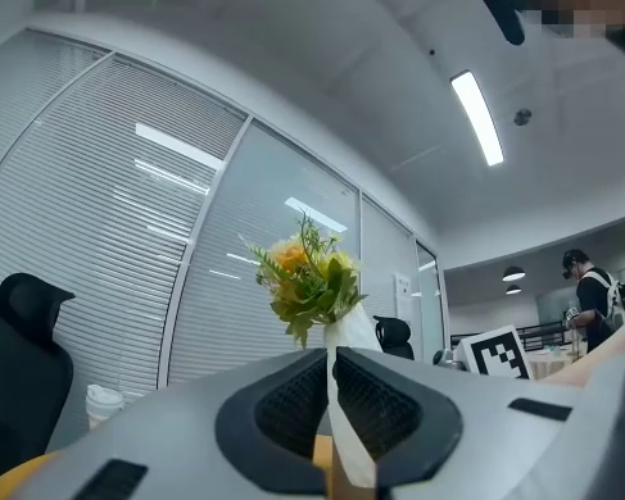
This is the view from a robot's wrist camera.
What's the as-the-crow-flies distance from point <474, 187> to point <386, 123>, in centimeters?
190.6
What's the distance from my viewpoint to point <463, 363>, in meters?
0.130
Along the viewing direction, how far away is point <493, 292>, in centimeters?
389.5
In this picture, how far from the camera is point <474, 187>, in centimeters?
253.9
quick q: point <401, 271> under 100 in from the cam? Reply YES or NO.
YES
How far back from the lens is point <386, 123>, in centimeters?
212.4
